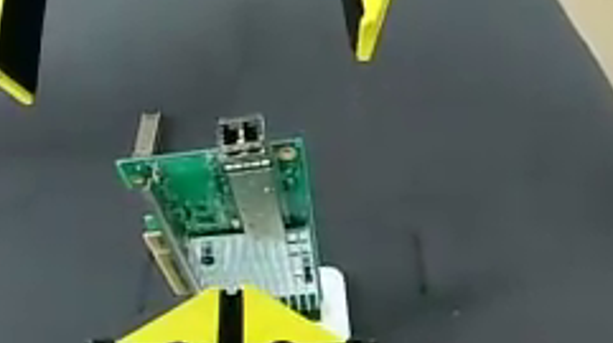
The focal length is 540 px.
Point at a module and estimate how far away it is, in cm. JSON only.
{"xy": [230, 207], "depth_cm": 18.9}
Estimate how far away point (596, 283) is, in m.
0.244
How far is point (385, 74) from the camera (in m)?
0.409
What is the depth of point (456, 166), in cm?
33.0
